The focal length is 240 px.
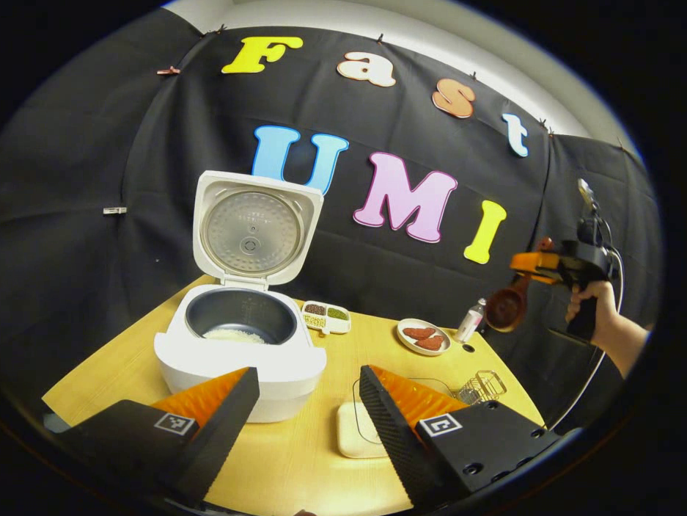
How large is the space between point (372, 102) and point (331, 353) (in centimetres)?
90.9

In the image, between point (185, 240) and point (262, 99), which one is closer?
point (262, 99)

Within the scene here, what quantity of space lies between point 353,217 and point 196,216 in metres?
0.526

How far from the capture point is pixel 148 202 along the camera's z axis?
0.614 metres

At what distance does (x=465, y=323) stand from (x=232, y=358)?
770 mm

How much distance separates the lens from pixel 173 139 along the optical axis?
1.925ft

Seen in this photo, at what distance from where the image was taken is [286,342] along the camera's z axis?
344 millimetres

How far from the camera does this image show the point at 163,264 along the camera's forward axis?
2.361 feet

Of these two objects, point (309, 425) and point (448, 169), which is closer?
point (309, 425)

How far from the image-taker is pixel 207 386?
0.096 m

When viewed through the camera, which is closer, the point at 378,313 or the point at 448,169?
the point at 448,169

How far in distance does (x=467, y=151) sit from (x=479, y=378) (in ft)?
2.752

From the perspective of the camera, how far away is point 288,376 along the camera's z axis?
0.228 meters

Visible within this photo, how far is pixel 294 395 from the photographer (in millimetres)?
241

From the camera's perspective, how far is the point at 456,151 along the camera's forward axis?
0.724 m

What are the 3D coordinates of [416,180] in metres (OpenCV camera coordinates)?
(0.265, -0.302, 0.754)

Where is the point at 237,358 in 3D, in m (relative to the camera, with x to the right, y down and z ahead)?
(-0.117, 0.131, 0.224)

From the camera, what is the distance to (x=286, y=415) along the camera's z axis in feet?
0.874

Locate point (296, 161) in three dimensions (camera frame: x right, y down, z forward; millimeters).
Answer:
(-145, -368, 709)

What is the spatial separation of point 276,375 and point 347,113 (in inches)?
33.21

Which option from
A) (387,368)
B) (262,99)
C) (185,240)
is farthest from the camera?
(185,240)

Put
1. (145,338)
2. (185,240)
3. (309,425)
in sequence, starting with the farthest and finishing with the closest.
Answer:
(185,240), (145,338), (309,425)

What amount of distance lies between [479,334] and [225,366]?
0.992 meters
